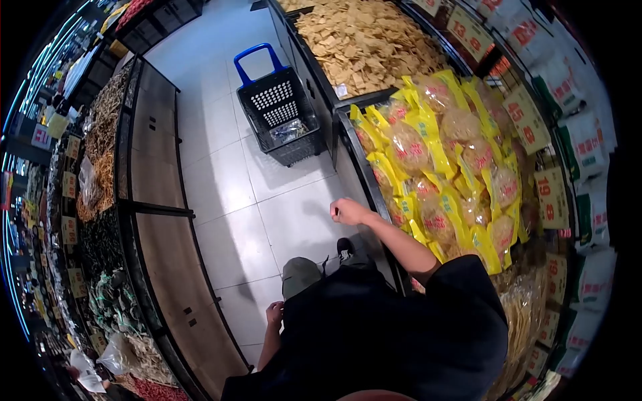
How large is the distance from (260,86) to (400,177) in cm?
103.5

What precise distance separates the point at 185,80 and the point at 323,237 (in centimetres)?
276.7

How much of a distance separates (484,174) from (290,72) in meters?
1.168

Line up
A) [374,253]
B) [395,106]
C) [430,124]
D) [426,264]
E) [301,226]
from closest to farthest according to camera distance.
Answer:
[426,264], [430,124], [395,106], [374,253], [301,226]

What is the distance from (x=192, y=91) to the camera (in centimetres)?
201.8

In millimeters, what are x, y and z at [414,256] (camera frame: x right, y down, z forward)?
(240, 125, 413)

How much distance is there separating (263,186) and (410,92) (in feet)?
4.245

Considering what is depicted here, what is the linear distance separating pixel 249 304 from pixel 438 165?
5.632 feet

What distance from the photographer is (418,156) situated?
53.7cm

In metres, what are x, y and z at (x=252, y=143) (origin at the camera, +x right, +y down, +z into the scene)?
(-0.507, -0.522, 1.738)

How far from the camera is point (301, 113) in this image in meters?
1.504

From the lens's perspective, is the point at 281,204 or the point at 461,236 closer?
the point at 461,236

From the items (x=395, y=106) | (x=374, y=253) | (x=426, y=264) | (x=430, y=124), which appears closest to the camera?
(x=426, y=264)

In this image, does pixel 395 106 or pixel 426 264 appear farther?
pixel 395 106

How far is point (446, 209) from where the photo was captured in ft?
1.453

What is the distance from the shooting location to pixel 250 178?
65.27 inches

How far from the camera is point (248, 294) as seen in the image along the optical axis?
1580mm

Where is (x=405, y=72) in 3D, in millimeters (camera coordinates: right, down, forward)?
(408, -552, 676)

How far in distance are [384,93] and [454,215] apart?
566 mm

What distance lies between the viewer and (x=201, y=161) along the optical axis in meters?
1.770

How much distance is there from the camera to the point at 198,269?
4.763 ft

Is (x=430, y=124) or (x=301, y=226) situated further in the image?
(x=301, y=226)

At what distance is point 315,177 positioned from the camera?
1.597 meters
